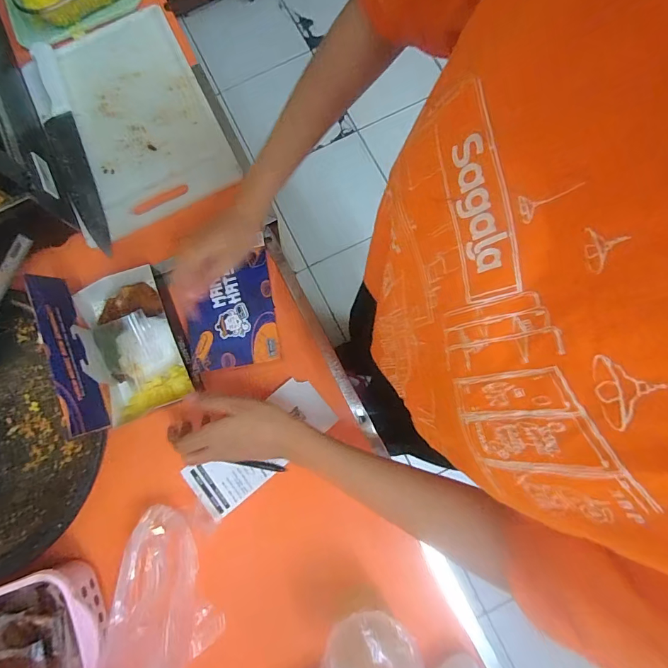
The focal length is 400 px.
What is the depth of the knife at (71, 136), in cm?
59.7
